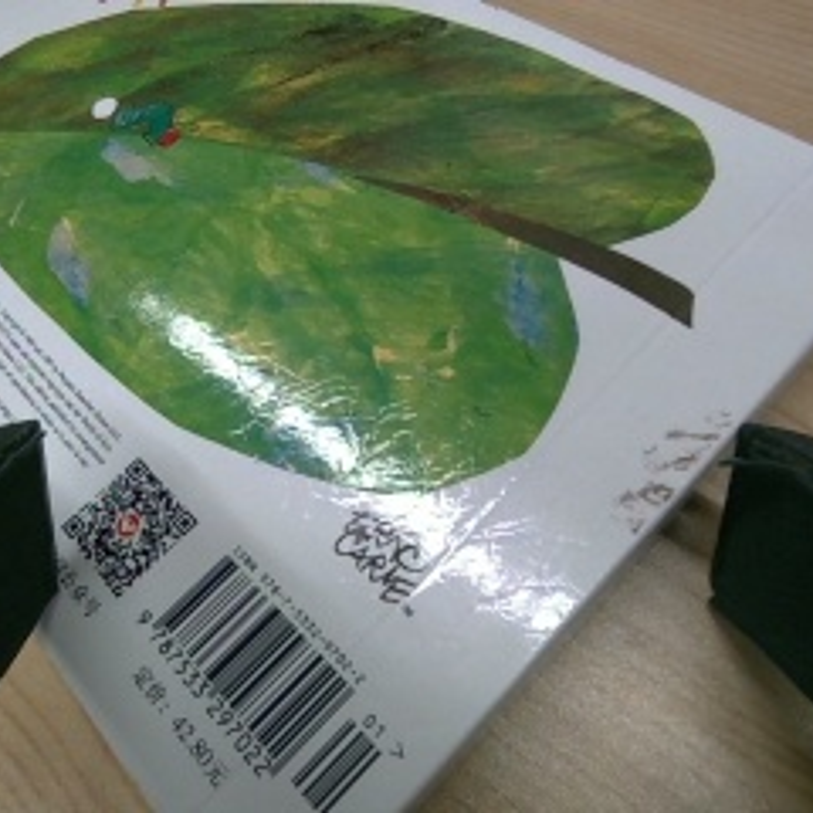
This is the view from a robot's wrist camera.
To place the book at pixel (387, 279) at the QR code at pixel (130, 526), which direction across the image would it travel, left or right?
Left
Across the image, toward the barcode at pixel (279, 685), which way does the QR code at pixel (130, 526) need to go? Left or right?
Right
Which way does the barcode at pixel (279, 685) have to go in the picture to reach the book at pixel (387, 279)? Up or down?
Up
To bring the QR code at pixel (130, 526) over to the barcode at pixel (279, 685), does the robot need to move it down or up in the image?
Down
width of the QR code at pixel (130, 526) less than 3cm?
Yes
